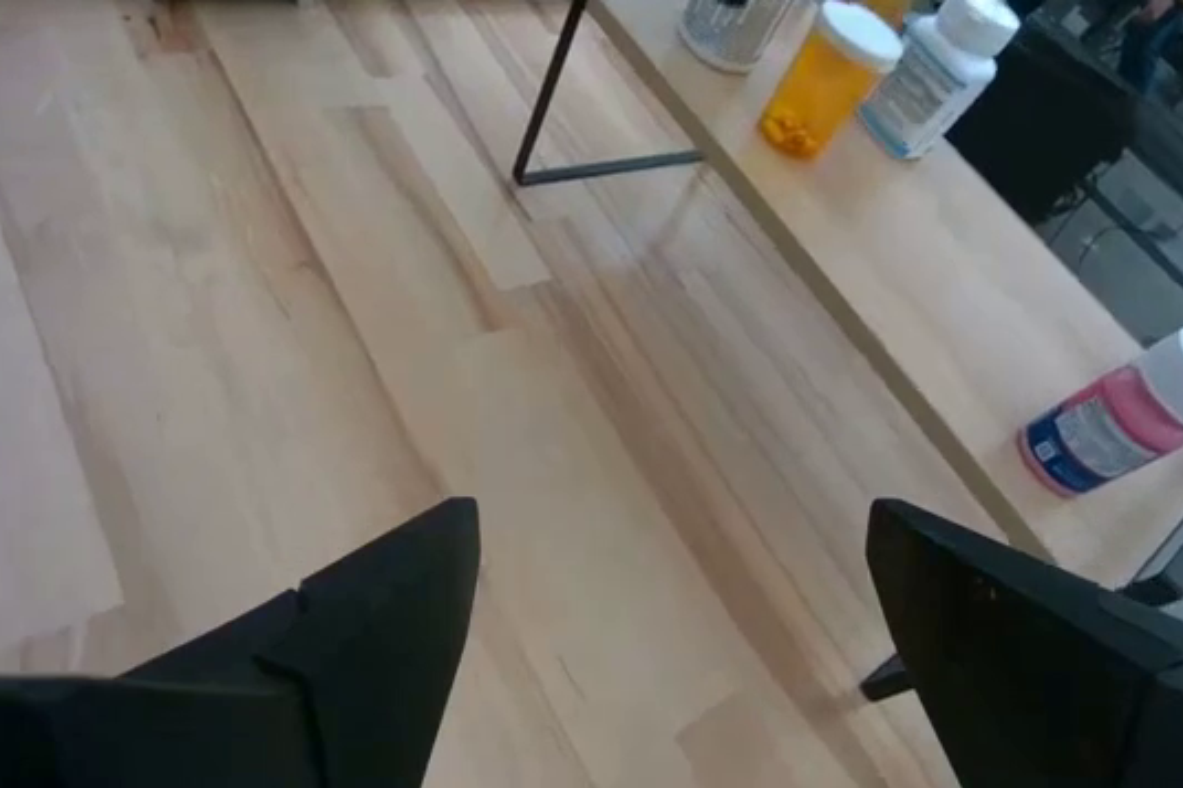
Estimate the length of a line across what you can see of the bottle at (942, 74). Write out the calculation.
Physical size ≈ 5.0 cm
Edge pixels: (905, 40), (972, 101)
Apparent size = √((972 − 905)² + (101 − 40)²) = 91 px
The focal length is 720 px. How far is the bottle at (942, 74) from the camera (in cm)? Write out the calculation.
Distance = focal length × physical size / apparent size = 720 × 5.0 / 91 = 39.6 cm
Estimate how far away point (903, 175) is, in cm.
41.6
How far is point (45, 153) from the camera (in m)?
0.385
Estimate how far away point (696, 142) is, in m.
0.372
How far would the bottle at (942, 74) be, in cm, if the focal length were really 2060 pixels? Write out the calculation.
Distance = focal length × physical size / apparent size = 2060 × 5.0 / 91 = 113.2 cm
